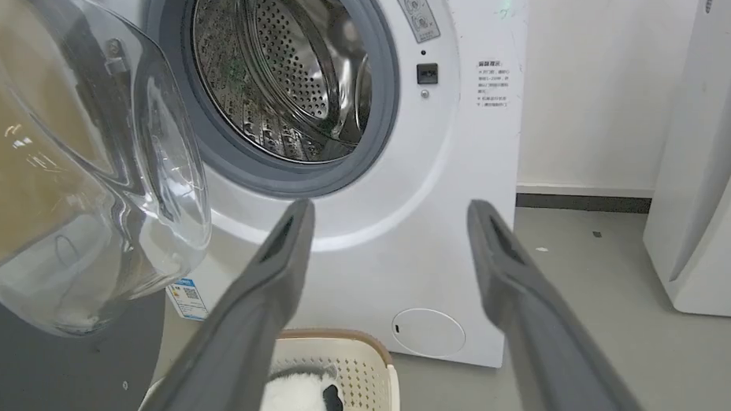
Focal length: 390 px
Of the point at (440, 30) and the point at (661, 51), the one with the larger depth is the point at (661, 51).
From the viewpoint of this photo, the point at (237, 227) is 0.600 metres away.
From the lens, the point at (178, 47) is about 0.517 metres away.
